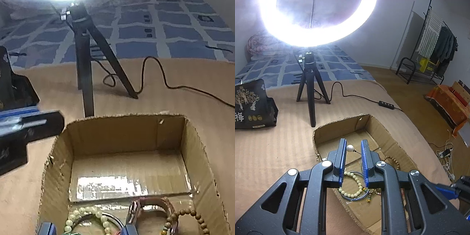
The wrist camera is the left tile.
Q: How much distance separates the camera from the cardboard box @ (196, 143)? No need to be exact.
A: 29cm
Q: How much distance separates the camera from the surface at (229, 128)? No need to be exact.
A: 39cm
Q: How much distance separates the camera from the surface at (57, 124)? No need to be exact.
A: 17cm
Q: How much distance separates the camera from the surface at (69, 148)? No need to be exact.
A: 33cm
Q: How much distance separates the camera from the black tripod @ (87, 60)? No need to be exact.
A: 38cm
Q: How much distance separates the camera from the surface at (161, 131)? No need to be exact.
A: 33cm
